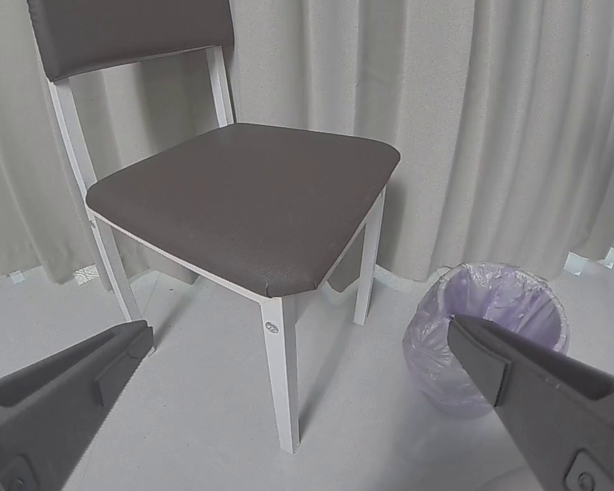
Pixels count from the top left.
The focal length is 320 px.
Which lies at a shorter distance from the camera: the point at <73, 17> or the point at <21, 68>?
the point at <73, 17>
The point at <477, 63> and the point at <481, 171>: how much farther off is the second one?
15.0 centimeters
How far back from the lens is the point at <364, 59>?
51.0 centimeters
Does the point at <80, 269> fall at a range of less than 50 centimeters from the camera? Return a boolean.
false
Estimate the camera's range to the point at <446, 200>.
72.8 centimeters
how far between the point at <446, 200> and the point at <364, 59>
38.8 centimeters
